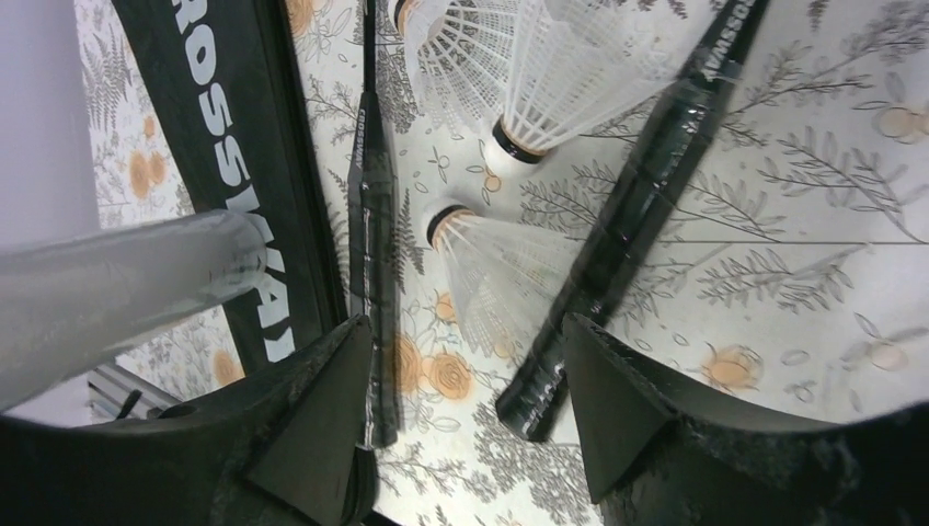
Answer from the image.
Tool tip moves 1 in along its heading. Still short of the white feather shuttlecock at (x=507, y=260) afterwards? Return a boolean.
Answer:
true
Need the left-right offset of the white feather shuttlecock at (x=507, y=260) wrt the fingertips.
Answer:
right by 0.8 in
